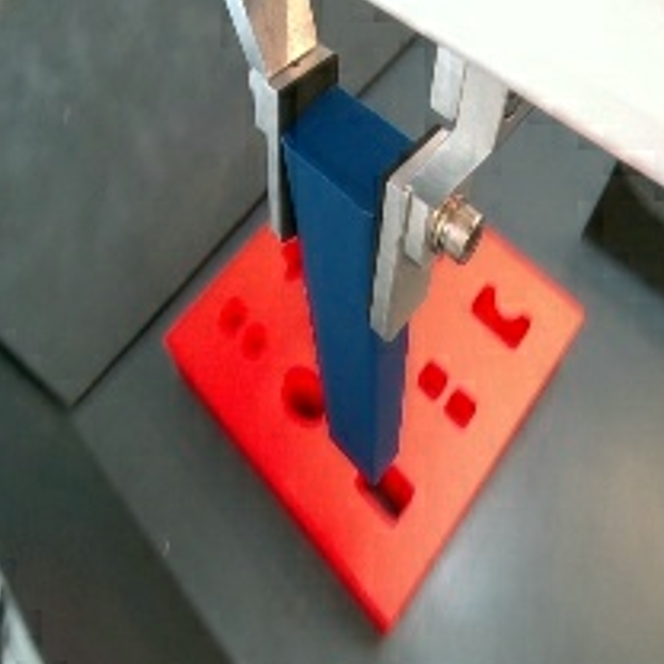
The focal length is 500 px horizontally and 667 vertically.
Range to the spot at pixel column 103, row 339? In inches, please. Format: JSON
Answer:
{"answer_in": 16.6}
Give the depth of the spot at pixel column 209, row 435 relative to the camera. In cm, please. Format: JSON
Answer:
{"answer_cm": 40.5}
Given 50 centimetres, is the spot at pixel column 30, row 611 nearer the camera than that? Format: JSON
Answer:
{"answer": true}
